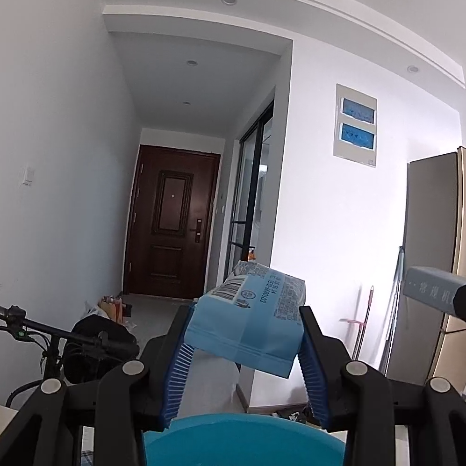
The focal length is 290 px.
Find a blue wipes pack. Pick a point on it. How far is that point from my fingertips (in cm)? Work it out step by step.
Where the fingertips would meet: at (244, 313), depth ≈ 13.1 cm
Blue wipes pack: at (246, 320), depth ≈ 9.8 cm
Ahead = object depth − fingertip depth = 9.8 − 13.1 = -3.3 cm
Right of the fingertips ≈ 0.1 cm
Down from the fingertips ≈ -0.6 cm
Total distance = √(ahead² + right² + down²) = √((-3.3)² + 0.1² + (-0.6)²) = 3.4 cm
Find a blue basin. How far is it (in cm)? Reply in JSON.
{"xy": [246, 442], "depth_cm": 37.8}
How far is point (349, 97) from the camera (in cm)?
160.4
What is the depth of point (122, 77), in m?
2.172
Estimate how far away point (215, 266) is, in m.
3.516
